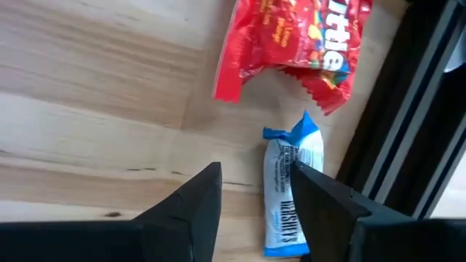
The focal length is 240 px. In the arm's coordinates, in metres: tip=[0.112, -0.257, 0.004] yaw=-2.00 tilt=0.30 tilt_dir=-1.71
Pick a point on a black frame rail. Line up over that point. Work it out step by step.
Black frame rail: at (408, 131)
Going straight down, the gripper lands at: (248, 158)
Gap right in the image ≈ 0.088 m
Gap up in the image ≈ 0.012 m
Image right, in the arm's axes = (cos(yaw), sin(yaw)) = (cos(-2.00), sin(-2.00)) = (-0.416, -0.909)
Image up, in the arm's axes = (-sin(yaw), cos(yaw)) = (0.909, -0.416)
Move = gap right × image right + gap up × image up = 0.088 × (-0.416, -0.909) + 0.012 × (0.909, -0.416) = (-0.026, -0.085) m
Goal = tip + move = (0.112, -0.257) + (-0.026, -0.085) = (0.086, -0.342) m
Distance to move = √((-0.026)² + (-0.085)²) = 0.089 m
Lined up already (within 0.02 m)? 0.089 ≥ 0.02, so no
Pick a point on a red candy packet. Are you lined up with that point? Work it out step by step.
Red candy packet: at (292, 44)
Going straight down, the gripper lands at: (248, 158)
Gap right in the image ≈ 0.011 m
Gap up in the image ≈ 0.056 m
Image right, in the arm's axes = (cos(yaw), sin(yaw)) = (cos(-2.00), sin(-2.00)) = (-0.416, -0.909)
Image up, in the arm's axes = (-sin(yaw), cos(yaw)) = (0.909, -0.416)
Move = gap right × image right + gap up × image up = 0.011 × (-0.416, -0.909) + 0.056 × (0.909, -0.416) = (0.046, -0.033) m
Goal = tip + move = (0.112, -0.257) + (0.046, -0.033) = (0.158, -0.290) m
Distance to move = √(0.046² + (-0.033)²) = 0.057 m
Lined up (within 0.02 m)? 0.057 ≥ 0.02, so no
